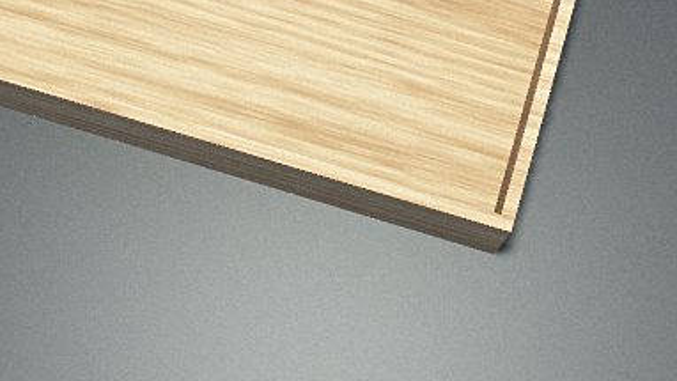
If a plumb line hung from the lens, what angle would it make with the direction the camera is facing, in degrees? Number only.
10
